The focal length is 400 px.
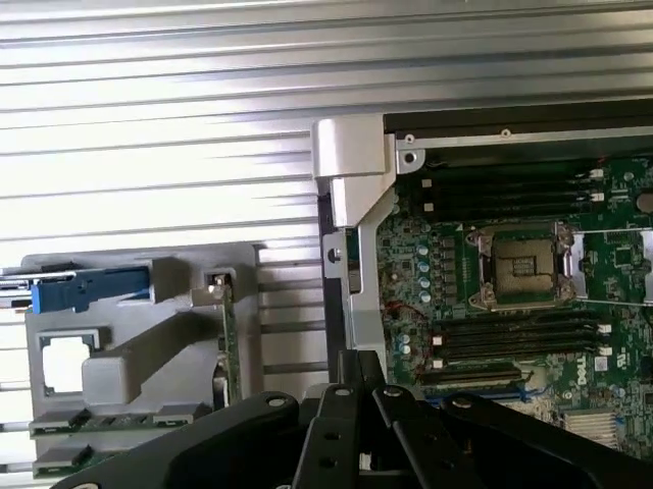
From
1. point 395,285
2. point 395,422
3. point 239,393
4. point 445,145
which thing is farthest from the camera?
point 395,285

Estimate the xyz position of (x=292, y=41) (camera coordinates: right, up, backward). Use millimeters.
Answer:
(-31, 192, -369)

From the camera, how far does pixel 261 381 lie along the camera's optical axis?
380mm

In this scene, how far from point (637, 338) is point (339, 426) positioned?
399 millimetres

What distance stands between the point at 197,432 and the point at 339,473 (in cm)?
3.5

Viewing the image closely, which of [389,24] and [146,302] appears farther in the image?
[389,24]

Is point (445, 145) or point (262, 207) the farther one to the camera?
point (262, 207)

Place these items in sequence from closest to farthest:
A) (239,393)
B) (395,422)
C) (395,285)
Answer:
(395,422) < (239,393) < (395,285)

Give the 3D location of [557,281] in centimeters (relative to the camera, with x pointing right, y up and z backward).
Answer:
(20.9, -3.0, -36.0)

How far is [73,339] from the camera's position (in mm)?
360

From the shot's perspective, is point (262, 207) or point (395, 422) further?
point (262, 207)

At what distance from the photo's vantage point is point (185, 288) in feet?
1.212

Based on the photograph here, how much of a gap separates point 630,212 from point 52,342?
53.8 centimetres

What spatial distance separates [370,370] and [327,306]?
0.757 feet

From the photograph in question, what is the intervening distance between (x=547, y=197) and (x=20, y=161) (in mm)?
486

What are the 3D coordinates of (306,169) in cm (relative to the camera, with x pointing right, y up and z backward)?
(-1.8, 7.4, -37.4)

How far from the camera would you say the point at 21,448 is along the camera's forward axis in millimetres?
382

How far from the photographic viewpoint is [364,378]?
12.8 cm

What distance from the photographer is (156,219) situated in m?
0.375

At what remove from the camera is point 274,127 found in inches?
14.65

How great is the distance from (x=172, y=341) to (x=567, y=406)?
1.168 feet

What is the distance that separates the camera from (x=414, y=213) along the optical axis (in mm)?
357

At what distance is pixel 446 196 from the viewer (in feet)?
1.159
